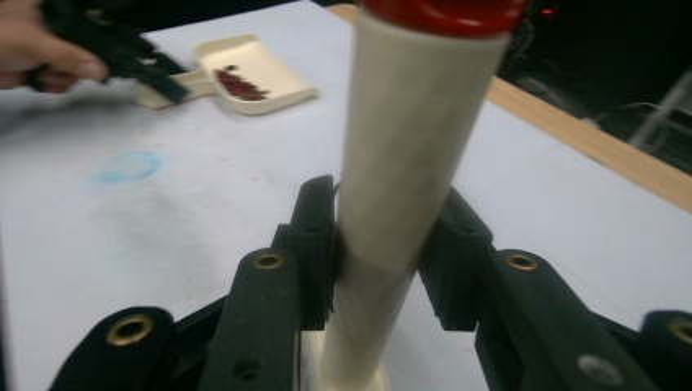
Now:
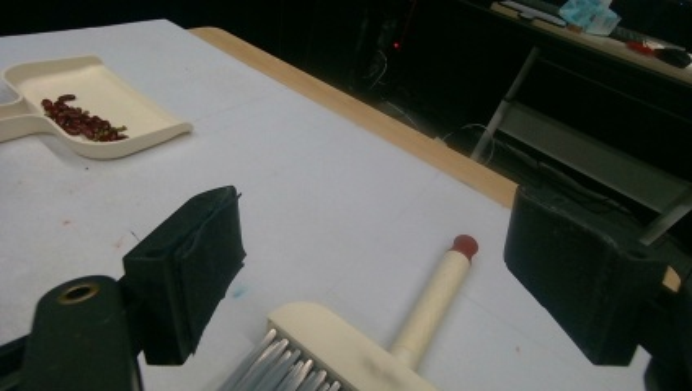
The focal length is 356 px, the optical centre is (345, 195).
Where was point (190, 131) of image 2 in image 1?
[316, 94]
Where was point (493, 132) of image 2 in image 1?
[669, 113]
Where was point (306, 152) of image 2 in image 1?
hidden
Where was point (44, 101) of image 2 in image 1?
[215, 70]
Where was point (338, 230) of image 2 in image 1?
hidden
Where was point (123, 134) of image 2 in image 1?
[266, 96]
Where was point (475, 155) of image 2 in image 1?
[637, 141]
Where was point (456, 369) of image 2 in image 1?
hidden
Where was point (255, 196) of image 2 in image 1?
hidden
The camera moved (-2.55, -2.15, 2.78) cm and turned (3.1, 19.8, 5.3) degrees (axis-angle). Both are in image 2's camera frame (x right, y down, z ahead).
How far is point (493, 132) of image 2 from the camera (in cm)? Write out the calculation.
In image 1: (669, 113)
Lens distortion: small
Without the rotation = (669, 113) rotated by (-3.1, -19.8, -5.3) degrees = (485, 129)
Disparity in x = 485 - 493 = -8 px, too small to triangulate
Estimated depth ≈ 157.8 cm
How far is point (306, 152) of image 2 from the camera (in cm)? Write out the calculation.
In image 1: hidden, so can't triangulate
Estimated depth ≈ 39.2 cm
